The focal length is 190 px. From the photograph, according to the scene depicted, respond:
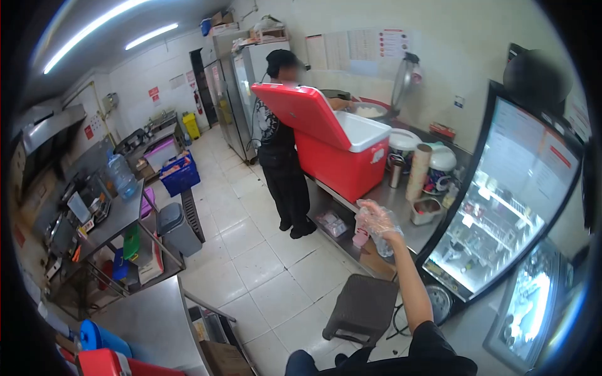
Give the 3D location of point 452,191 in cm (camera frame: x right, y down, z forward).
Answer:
(85.0, 3.6, 85.5)

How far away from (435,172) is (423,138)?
45.9cm

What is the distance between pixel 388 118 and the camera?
45.90 inches

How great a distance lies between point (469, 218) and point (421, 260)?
44.7 cm

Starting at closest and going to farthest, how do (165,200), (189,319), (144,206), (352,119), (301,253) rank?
(189,319) → (352,119) → (301,253) → (144,206) → (165,200)

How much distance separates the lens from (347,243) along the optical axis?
1.507 meters

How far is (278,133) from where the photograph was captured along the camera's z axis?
3.551 ft

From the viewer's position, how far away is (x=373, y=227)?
1.422 feet

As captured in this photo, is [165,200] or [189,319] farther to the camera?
[165,200]

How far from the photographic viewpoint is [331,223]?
1.638 m

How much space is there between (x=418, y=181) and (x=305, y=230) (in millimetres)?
1137

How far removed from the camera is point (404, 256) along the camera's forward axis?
380mm

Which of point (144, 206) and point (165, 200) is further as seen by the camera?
point (165, 200)

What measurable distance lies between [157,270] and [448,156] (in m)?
2.612

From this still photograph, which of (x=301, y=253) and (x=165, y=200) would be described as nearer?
(x=301, y=253)

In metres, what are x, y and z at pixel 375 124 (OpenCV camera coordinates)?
(0.393, -0.331, 0.968)

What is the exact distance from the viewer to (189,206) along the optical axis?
2398mm

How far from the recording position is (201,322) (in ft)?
2.914

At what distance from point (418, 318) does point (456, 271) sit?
3.822 feet

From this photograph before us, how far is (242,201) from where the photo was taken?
2374 mm

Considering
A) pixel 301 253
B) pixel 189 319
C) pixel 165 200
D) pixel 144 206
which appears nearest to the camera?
pixel 189 319

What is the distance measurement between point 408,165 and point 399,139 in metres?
0.174

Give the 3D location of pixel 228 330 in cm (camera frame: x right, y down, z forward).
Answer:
(-52.1, 101.5, 98.3)
